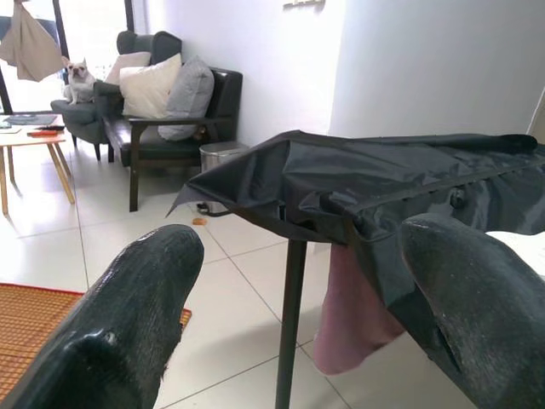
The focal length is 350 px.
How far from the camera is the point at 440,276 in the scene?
0.08 meters

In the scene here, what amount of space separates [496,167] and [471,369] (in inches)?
22.51

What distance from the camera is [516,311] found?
6.3cm

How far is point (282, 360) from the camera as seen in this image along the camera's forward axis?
0.69 metres

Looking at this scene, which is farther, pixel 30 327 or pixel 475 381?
pixel 30 327

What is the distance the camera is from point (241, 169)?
1.909 ft

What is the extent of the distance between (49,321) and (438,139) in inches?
47.04

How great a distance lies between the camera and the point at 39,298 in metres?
1.15

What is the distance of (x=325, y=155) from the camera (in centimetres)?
52.1

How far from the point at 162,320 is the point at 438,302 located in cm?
6.7

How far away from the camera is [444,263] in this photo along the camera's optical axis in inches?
3.23

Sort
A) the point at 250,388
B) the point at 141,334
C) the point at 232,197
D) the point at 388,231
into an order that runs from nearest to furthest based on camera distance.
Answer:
the point at 141,334
the point at 388,231
the point at 232,197
the point at 250,388

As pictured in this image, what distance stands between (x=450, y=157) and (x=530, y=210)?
0.568ft

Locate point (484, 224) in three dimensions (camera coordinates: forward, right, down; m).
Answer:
(0.391, 0.239, 0.027)

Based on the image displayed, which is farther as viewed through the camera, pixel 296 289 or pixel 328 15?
pixel 328 15

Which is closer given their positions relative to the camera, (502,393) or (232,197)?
(502,393)

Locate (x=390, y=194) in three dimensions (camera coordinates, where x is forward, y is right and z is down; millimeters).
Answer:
(422, 143, -8)

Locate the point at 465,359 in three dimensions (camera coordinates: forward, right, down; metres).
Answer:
(0.078, 0.043, 0.036)

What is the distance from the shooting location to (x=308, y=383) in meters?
0.92

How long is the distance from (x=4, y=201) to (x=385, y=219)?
191.3 cm

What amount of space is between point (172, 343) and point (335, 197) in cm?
36.4

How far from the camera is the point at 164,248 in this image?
0.08m

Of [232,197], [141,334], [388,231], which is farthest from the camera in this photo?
[232,197]
